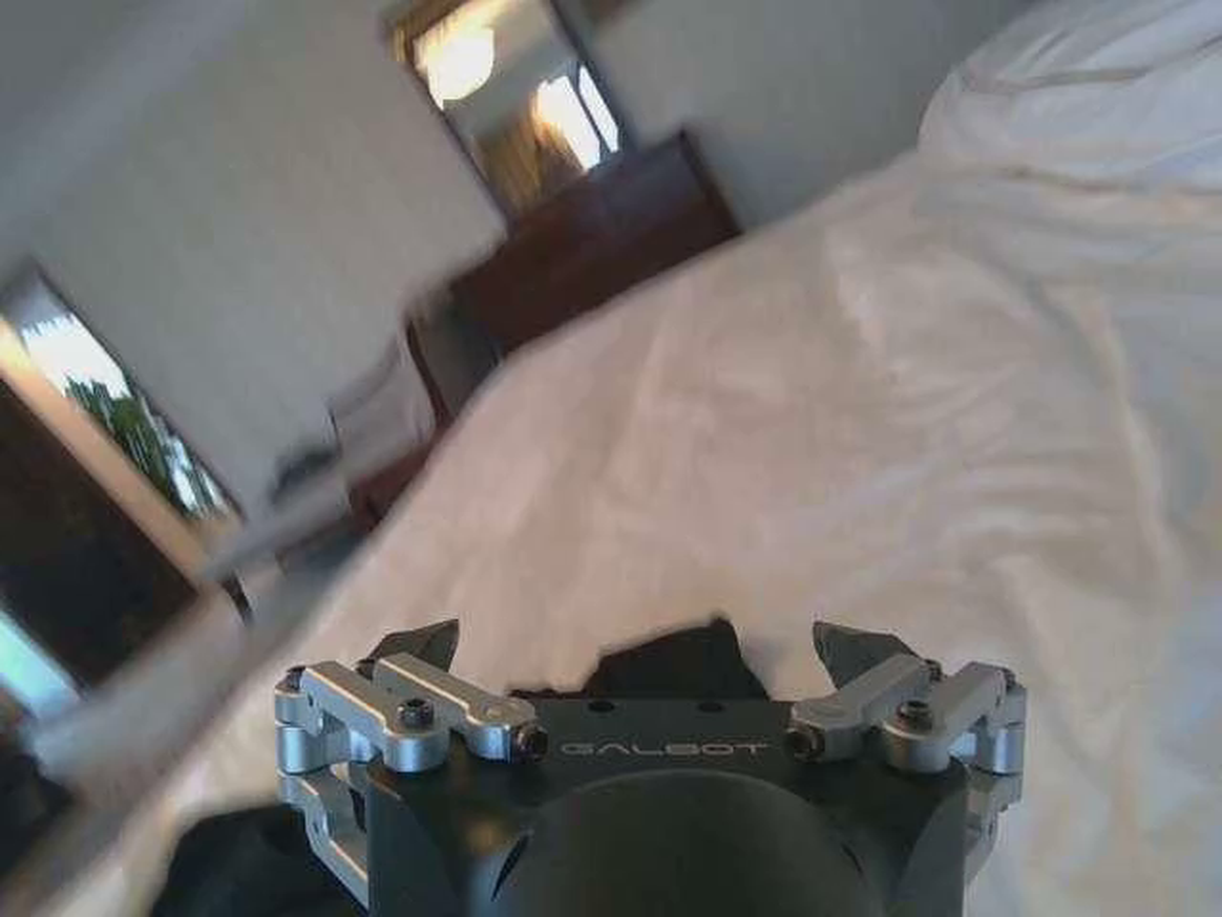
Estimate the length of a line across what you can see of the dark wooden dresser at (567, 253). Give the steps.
Real span ~ 111.7 cm
Opposite edges: (459, 309), (711, 179)
Apparent span = sqrt((711 - 459)**2 + (309 - 179)**2) = 284 px
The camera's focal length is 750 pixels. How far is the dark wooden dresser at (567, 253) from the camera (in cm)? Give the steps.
Depth = focal length * real span / apparent span = 750 * 111.7 / 284 = 295.0 cm
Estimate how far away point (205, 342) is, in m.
3.801
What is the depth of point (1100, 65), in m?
0.711
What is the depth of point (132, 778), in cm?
261.0
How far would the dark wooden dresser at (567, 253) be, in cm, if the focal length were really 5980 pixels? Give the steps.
Depth = focal length * real span / apparent span = 5980 * 111.7 / 284 = 2352.0 cm
